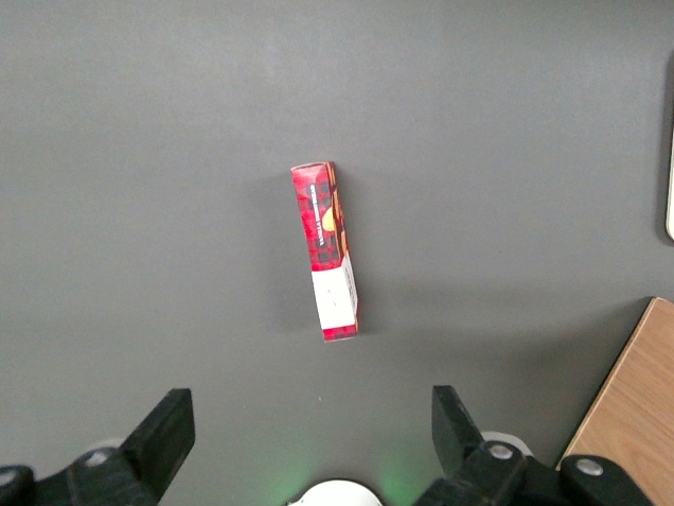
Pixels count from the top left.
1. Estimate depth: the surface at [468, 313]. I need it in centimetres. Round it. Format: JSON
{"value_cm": 59}
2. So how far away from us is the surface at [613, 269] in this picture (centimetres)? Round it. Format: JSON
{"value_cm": 57}
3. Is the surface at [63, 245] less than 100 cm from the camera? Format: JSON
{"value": true}
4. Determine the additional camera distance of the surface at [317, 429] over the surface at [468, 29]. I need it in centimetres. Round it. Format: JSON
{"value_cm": 13}
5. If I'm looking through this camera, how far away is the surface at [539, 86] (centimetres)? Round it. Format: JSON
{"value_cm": 52}
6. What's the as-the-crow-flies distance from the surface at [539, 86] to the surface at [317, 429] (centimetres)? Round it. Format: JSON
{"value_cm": 58}
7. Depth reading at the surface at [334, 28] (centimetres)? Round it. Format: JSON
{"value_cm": 52}
